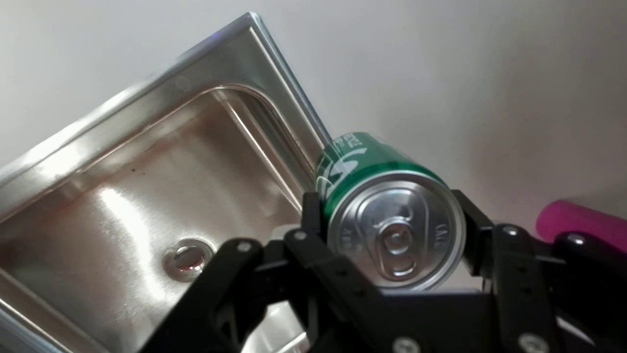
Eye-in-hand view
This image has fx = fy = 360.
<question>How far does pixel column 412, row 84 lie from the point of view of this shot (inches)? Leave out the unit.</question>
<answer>14.5</answer>
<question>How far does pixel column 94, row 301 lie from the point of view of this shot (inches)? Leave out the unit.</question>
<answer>17.8</answer>
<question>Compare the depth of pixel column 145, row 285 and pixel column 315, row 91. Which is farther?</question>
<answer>pixel column 145, row 285</answer>
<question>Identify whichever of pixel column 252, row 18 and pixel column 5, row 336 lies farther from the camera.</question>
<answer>pixel column 5, row 336</answer>
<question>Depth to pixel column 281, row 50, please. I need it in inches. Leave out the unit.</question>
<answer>13.0</answer>
